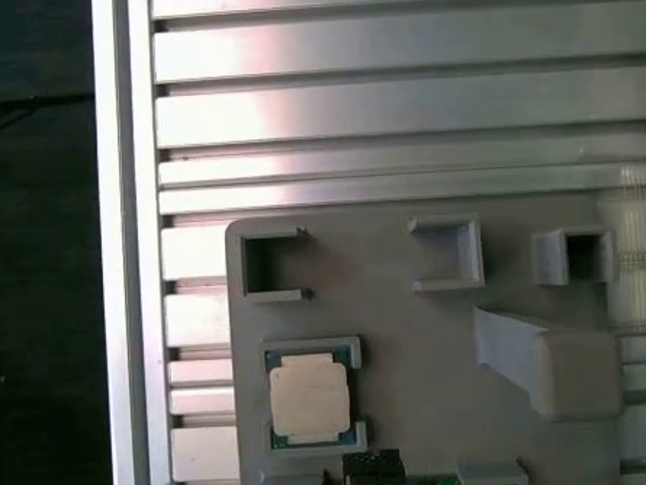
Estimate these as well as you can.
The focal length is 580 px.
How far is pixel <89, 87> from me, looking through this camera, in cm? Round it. 124
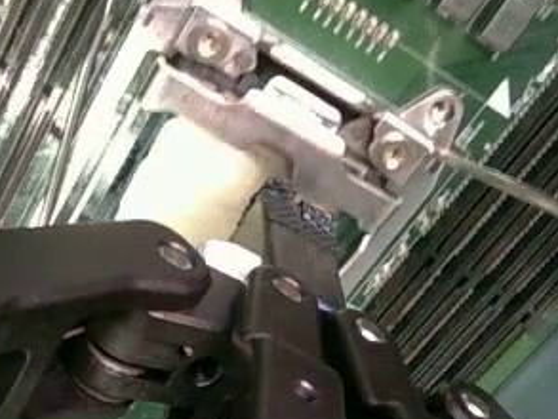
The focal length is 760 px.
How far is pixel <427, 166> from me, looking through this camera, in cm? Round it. 17
